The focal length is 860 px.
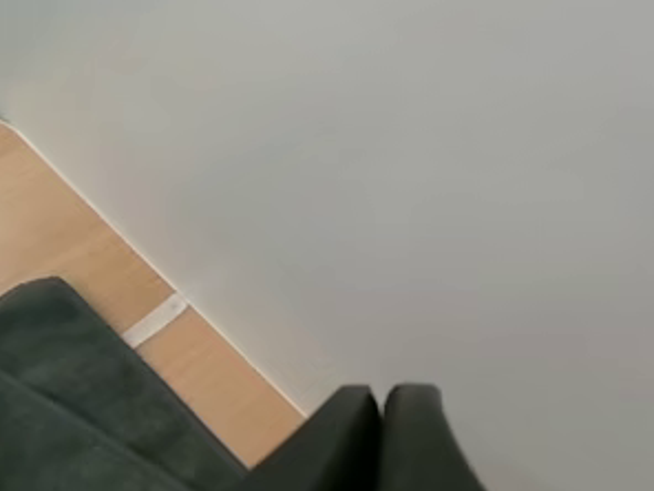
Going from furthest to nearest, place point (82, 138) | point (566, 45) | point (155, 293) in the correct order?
point (155, 293) → point (82, 138) → point (566, 45)

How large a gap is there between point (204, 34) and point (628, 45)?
16.3 cm

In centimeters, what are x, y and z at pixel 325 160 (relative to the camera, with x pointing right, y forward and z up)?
(0.0, 26.4, 2.6)

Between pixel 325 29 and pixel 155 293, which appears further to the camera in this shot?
pixel 155 293

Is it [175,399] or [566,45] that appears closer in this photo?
[566,45]

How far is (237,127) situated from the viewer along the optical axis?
300 mm

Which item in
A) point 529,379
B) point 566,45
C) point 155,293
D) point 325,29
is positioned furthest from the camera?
point 155,293

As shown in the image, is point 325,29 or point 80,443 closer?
point 325,29

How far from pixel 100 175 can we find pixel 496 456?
28.3 cm

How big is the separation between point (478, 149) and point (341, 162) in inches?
2.66

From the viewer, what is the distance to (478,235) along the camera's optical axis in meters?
0.222

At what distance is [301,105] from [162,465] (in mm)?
277

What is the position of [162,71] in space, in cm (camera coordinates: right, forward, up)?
(-5.8, 32.2, 6.3)

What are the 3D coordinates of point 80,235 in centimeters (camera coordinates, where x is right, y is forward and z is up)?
(-14.6, 55.5, 0.7)

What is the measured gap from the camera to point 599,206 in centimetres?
17.5

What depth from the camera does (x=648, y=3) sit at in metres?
0.131

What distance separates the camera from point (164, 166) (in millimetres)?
395

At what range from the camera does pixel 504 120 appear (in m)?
0.182

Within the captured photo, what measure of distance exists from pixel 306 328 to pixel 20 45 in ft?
0.674

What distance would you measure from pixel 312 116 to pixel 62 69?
21.0cm

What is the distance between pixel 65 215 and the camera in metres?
0.562

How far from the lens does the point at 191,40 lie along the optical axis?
28.4 cm

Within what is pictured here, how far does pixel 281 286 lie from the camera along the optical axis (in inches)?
14.84
